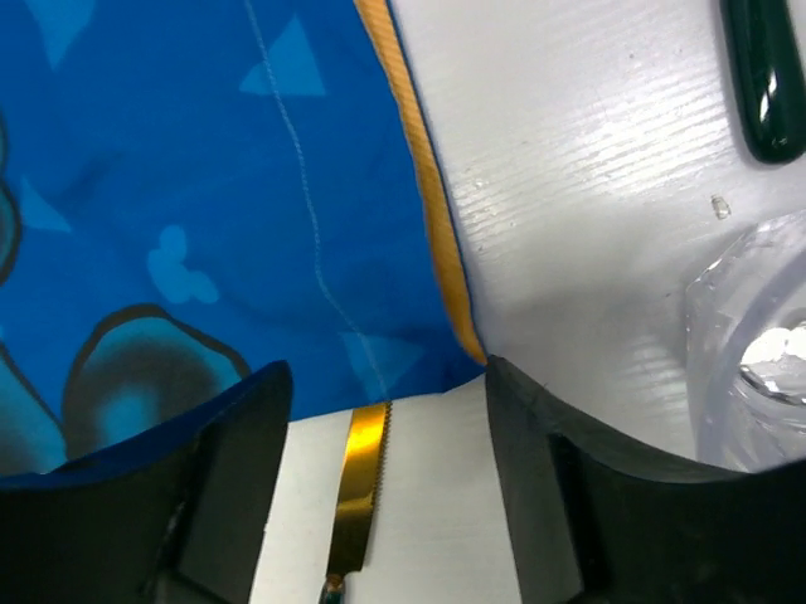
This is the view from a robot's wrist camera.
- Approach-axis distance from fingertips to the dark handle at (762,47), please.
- 5.1 cm
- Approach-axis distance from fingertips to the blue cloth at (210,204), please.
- 8.0 cm
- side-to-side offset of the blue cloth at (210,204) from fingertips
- left by 7.3 cm
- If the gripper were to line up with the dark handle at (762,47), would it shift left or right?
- right
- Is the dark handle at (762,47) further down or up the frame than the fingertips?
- up
